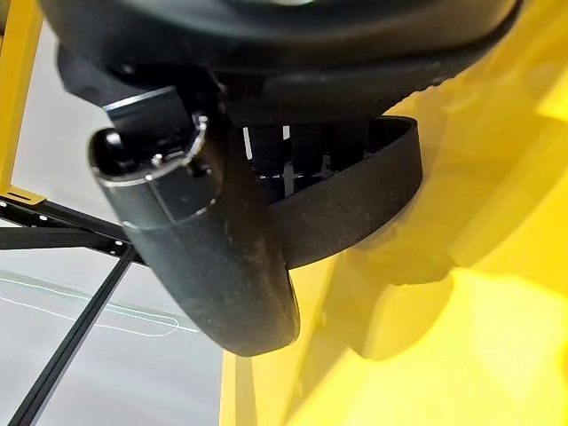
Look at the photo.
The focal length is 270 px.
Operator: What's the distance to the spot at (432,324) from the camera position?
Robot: 11.2 centimetres
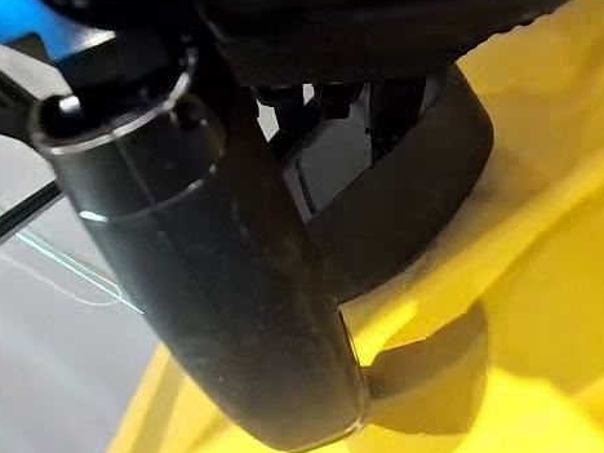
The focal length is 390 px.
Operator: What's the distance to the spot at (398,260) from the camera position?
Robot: 14.0 centimetres
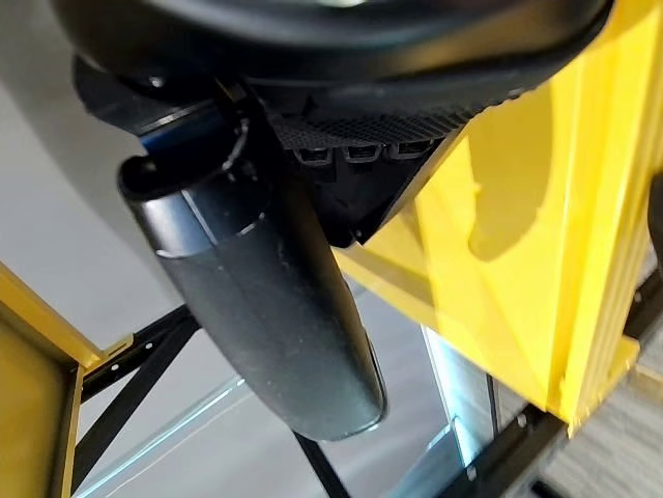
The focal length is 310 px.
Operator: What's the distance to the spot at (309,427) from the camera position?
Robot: 7.8 centimetres
